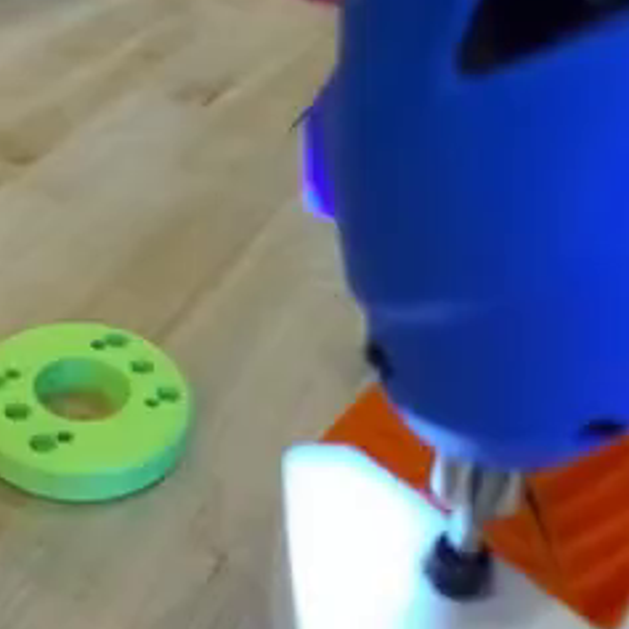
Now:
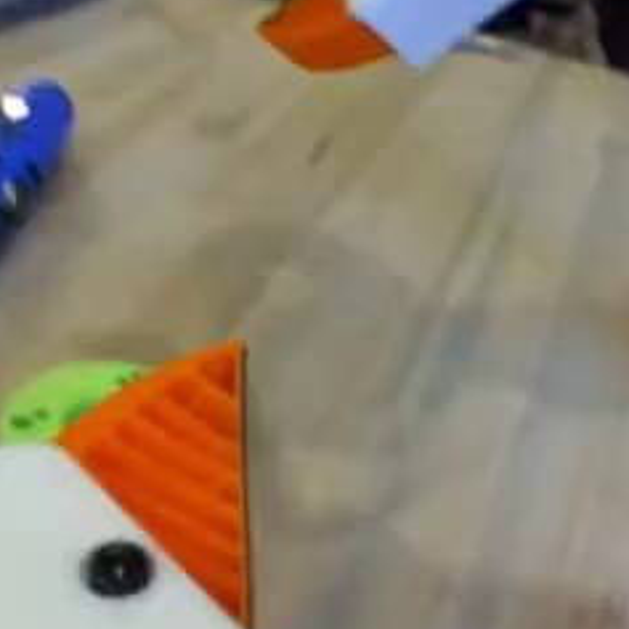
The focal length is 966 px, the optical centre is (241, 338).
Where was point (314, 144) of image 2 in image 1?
[294, 112]
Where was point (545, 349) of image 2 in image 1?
hidden
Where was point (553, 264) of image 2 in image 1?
hidden
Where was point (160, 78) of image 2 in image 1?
[138, 40]
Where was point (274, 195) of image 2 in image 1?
[253, 161]
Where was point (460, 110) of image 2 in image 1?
hidden
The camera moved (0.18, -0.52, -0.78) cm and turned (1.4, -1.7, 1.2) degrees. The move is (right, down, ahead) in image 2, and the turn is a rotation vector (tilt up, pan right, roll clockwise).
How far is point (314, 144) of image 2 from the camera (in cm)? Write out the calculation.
Match in image 1: (294, 112)
Lens distortion: small
Corrected for the turn = (294, 112) rotated by (-1.4, 1.7, -1.2) degrees = (318, 135)
Parallax in y = 135 - 144 = -9 px, too small to triangulate
Depth by eye ~ 67.6 cm
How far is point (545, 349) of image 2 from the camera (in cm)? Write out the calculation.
Match in image 1: hidden, so can't triangulate
Depth by eye ~ 51.3 cm
